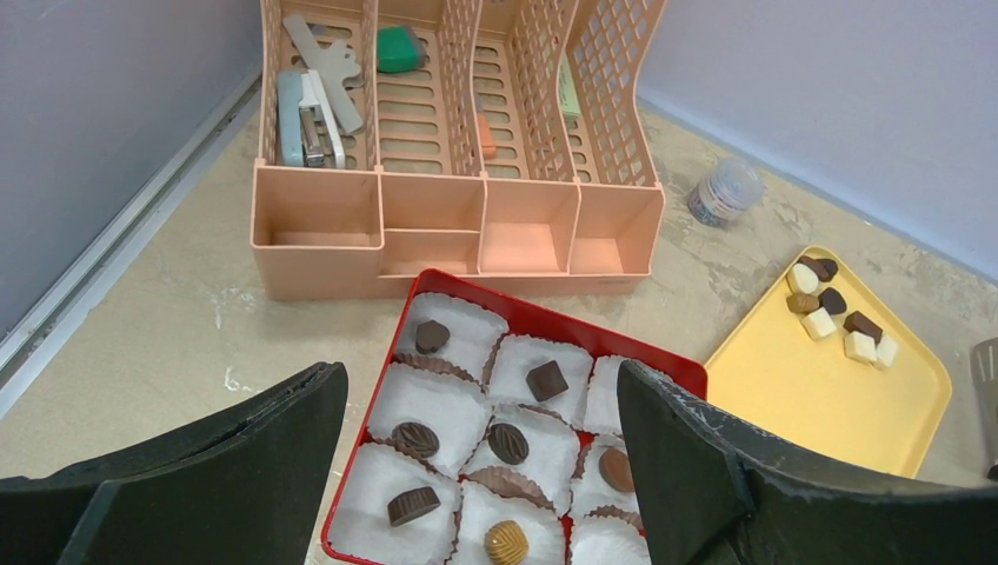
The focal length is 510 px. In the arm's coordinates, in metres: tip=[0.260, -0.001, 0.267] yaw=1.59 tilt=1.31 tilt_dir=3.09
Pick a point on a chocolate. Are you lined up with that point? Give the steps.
Chocolate: pixel (417, 500)
Where the gripper would land if lowered straight down: (399, 473)
Offset right in the image ≈ 0.014 m
Offset up in the image ≈ -0.018 m
Image right, in the arm's axes = (cos(yaw), sin(yaw)) = (cos(1.59), sin(1.59)) = (-0.019, 1.000)
Image up, in the arm's axes = (-sin(yaw), cos(yaw)) = (-1.000, -0.019)
Move = offset right * image right + offset up * image up = 0.014 * (-0.019, 1.000) + (-0.018) * (-1.000, -0.019) = (0.018, 0.014) m
Target = tip + move = (0.260, -0.001) + (0.018, 0.014) = (0.278, 0.013) m
Length of the move = sqrt(0.018^2 + 0.014^2) = 0.023 m
Lined up (within 0.02 m)? 0.023 >= 0.02, so no
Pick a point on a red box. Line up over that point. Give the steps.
Red box: pixel (538, 323)
Where the gripper would land if lowered straight down: (399, 473)
Offset right in the image ≈ 0.098 m
Offset up in the image ≈ 0.116 m
Image right, in the arm's axes = (cos(yaw), sin(yaw)) = (cos(1.59), sin(1.59)) = (-0.019, 1.000)
Image up, in the arm's axes = (-sin(yaw), cos(yaw)) = (-1.000, -0.019)
Move = offset right * image right + offset up * image up = 0.098 * (-0.019, 1.000) + 0.116 * (-1.000, -0.019) = (-0.118, 0.096) m
Target = tip + move = (0.260, -0.001) + (-0.118, 0.096) = (0.142, 0.095) m
Length of the move = sqrt((-0.118)^2 + 0.096^2) = 0.152 m
Already lined up (within 0.02 m)? 0.152 >= 0.02, so no
